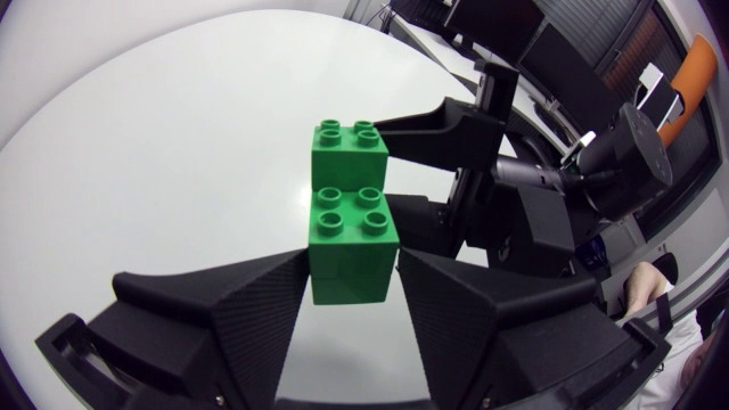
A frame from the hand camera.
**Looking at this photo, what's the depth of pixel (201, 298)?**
49 millimeters

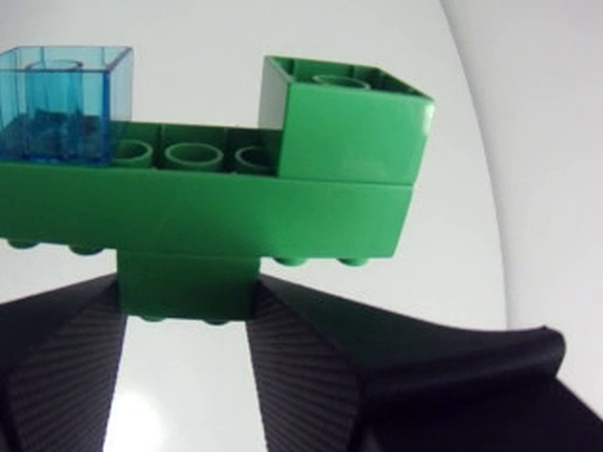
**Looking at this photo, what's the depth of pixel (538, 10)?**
546 millimeters

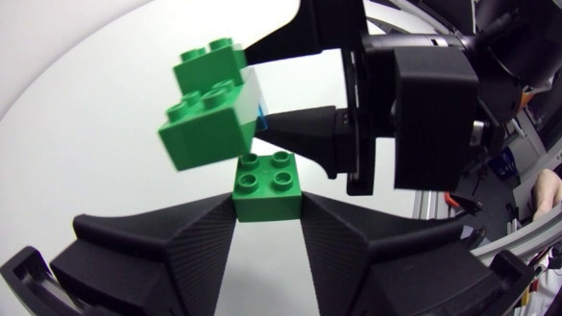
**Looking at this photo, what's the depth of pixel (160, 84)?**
324 millimeters

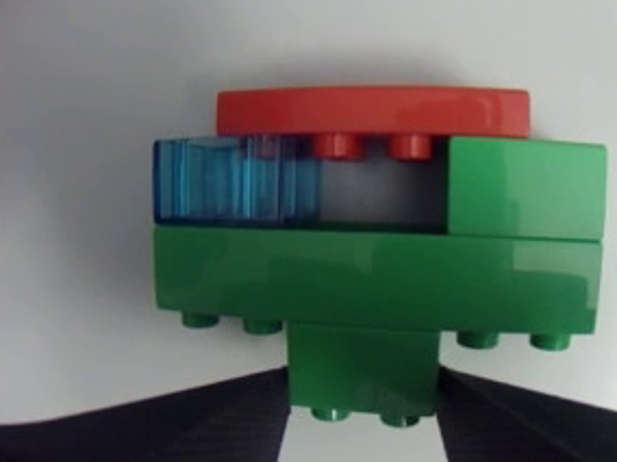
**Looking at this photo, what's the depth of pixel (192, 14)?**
133 millimeters

